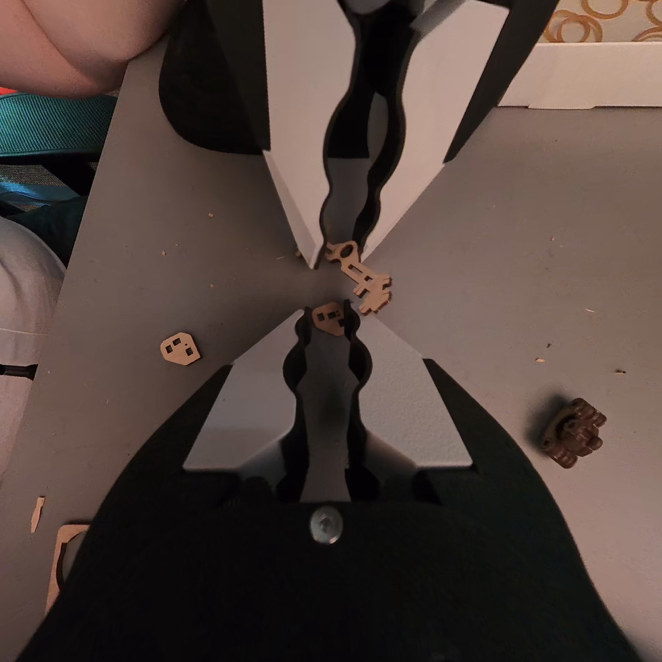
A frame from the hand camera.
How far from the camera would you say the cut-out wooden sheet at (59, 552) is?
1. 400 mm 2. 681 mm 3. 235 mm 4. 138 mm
4
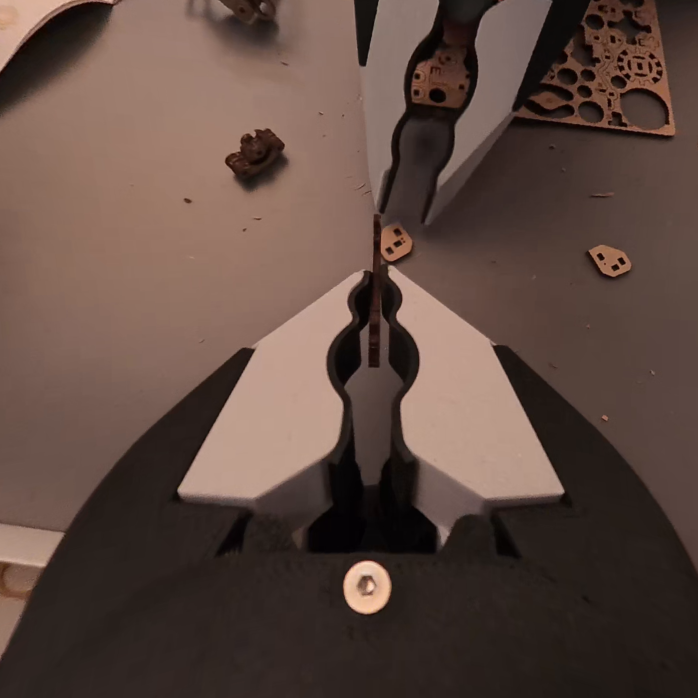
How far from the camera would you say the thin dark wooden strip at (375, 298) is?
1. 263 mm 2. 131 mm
2
